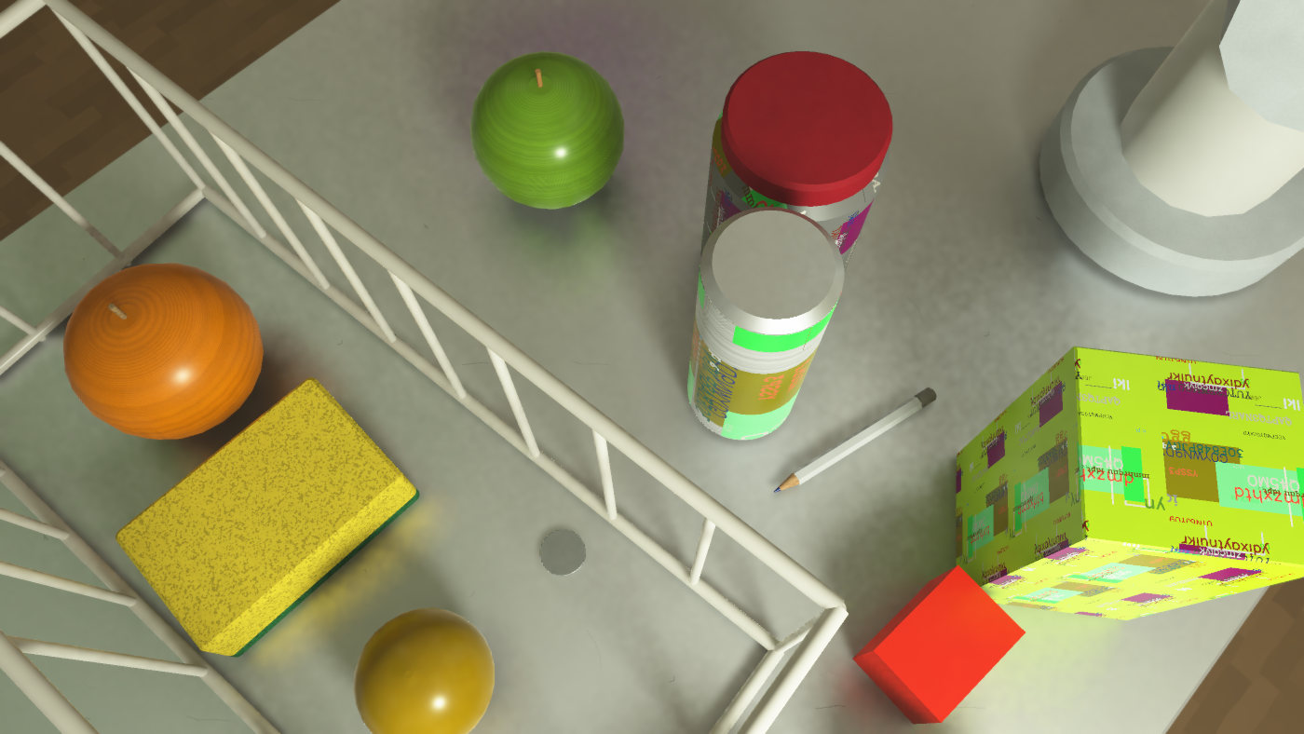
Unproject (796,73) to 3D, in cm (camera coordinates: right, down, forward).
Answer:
(6.0, -12.3, 38.3)

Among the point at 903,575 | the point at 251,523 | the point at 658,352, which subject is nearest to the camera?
the point at 251,523

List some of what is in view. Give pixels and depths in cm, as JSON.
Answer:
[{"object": "box", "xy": [1135, 486], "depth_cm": 30.3}, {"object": "sponge", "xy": [265, 520], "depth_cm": 40.0}]

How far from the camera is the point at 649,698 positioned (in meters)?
0.405

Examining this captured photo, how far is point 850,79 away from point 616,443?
19.3 cm

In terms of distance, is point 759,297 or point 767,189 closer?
point 759,297

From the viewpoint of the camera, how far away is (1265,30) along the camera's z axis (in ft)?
1.108

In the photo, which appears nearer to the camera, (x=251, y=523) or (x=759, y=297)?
(x=759, y=297)

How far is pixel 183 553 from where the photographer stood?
1.294 feet

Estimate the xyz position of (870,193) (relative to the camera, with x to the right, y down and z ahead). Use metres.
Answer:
(0.091, -0.072, 0.383)

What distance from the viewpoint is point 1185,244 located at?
1.480ft

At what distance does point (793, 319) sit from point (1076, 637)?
21.7 centimetres

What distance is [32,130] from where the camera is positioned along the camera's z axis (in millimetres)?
1358

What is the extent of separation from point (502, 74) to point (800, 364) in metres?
0.210

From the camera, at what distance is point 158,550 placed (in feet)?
1.295

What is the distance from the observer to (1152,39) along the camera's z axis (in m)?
0.542

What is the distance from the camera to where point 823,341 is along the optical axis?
0.469m

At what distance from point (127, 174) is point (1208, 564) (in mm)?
542
